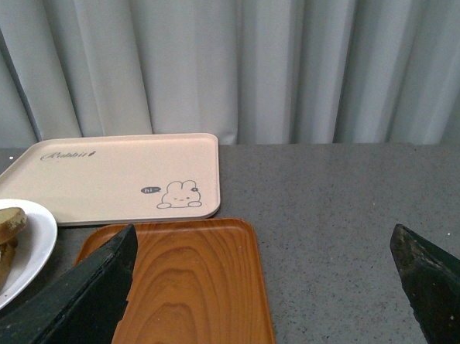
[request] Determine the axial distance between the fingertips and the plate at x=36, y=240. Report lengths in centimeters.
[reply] Estimated 21.5cm.
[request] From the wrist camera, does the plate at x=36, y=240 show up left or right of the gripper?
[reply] Confirmed: left.
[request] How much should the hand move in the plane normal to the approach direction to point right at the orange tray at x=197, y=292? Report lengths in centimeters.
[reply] You'd move 4.8cm left and 22.7cm down.
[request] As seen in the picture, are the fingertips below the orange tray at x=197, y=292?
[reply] No.
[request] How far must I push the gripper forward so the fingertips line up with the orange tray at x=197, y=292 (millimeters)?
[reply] The orange tray at x=197, y=292: 148mm.
